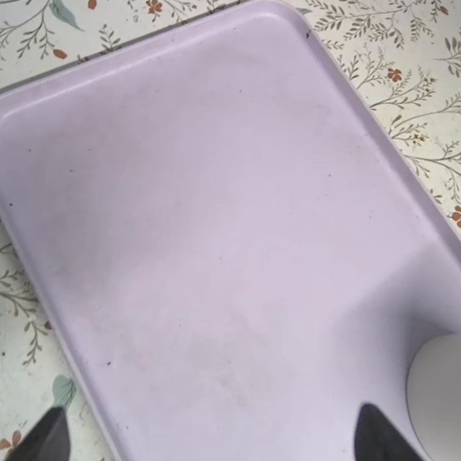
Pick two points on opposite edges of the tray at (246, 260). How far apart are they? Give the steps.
Actual span ≈ 27.4 cm
Edge pixels: (78, 380), (436, 203)
Span in pixels = √((436 - 78)² + (380 - 203)²) = 399 px
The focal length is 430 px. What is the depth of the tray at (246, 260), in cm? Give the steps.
Distance from the camera = focal length · actual span / span in pixels = 430 · 27.4 / 399 = 29.5 cm
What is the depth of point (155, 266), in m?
0.269
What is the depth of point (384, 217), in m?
0.322
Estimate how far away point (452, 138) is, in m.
0.369
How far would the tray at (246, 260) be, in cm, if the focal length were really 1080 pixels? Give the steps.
Distance from the camera = focal length · actual span / span in pixels = 1080 · 27.4 / 399 = 74.2 cm
